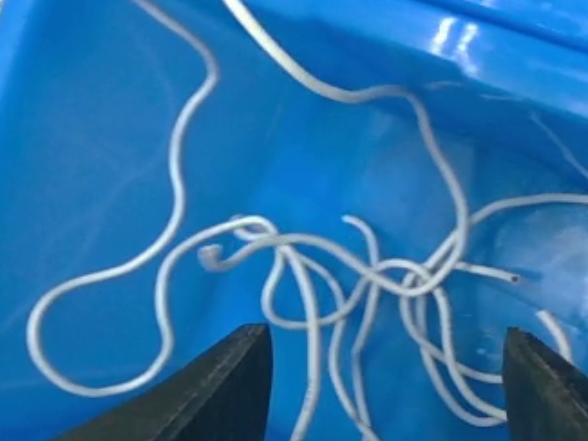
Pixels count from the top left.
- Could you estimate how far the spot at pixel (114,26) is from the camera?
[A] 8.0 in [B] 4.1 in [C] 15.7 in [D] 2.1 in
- [A]
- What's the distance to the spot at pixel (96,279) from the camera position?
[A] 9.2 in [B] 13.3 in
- [A]
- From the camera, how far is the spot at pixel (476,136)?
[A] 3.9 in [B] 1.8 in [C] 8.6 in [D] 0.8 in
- [C]
